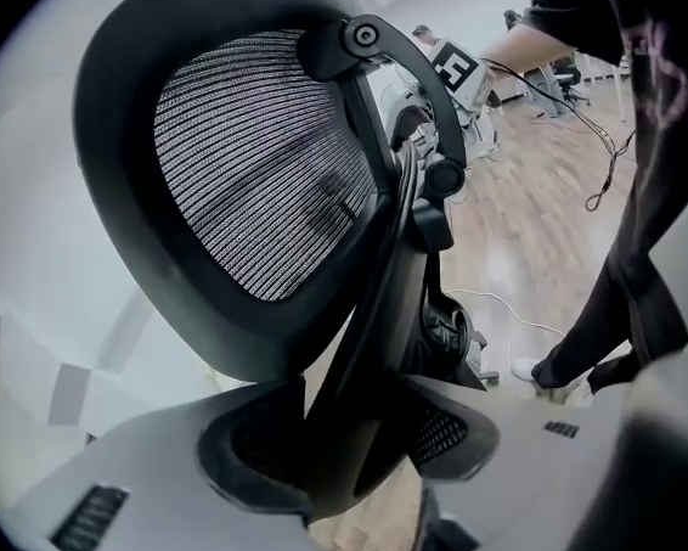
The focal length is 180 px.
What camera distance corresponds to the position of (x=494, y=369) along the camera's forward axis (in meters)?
0.701

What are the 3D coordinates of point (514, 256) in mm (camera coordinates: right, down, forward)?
(1098, -136, 921)

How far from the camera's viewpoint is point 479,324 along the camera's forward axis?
876 mm

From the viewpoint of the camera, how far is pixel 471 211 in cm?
136.9

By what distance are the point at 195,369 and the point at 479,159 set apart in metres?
3.457

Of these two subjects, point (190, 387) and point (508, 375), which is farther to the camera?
point (190, 387)

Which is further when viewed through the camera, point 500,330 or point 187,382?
point 187,382

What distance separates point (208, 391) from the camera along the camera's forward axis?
1087 mm

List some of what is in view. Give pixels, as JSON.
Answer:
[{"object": "backrest", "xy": [263, 168]}]

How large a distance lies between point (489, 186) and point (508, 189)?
19.7 cm

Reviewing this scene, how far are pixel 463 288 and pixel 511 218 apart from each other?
71.1 centimetres

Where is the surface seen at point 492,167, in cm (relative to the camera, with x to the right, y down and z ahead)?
(156.2, -116.6, 145.9)

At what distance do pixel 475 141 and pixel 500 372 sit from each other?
8.218ft

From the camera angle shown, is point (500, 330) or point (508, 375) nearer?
point (508, 375)

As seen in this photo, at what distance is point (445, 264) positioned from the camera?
1260 mm

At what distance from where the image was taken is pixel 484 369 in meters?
0.734

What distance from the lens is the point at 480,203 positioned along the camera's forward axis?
1.337 metres

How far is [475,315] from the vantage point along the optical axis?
3.007ft
